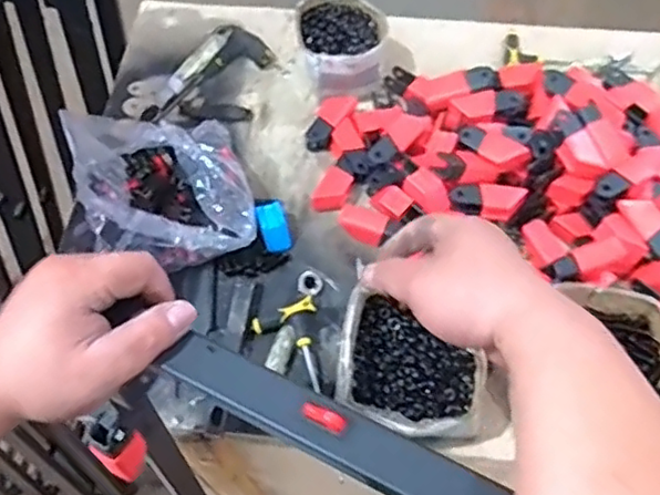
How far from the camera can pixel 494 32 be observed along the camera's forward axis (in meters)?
0.993

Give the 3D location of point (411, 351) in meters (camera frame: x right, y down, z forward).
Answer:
(0.086, 0.109, 0.721)

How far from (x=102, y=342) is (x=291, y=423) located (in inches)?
4.55

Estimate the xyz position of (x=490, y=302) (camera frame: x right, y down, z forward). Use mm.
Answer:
(89, 31, 385)

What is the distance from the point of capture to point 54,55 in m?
0.961

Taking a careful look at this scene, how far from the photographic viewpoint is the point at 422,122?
0.871 meters

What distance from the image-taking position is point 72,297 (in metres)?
0.389

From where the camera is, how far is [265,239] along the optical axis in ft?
2.629

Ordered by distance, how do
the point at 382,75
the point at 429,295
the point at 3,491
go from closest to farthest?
the point at 429,295
the point at 382,75
the point at 3,491

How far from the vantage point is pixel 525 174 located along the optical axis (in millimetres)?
825

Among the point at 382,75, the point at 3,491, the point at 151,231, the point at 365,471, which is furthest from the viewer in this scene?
the point at 3,491

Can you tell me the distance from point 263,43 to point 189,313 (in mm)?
650

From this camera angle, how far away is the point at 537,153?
81.6cm

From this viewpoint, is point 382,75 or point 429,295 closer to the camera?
point 429,295

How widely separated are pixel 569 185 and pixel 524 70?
18.4 cm

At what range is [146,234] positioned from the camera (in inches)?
30.39

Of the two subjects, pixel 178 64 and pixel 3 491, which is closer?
pixel 178 64

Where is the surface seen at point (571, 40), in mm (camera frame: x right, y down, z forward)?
(346, -296, 996)

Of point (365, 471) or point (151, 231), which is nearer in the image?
point (365, 471)

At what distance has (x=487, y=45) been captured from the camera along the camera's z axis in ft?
3.226

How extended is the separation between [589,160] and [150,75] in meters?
0.599

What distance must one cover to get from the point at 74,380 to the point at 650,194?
66.7cm

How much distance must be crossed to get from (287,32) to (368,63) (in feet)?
0.532
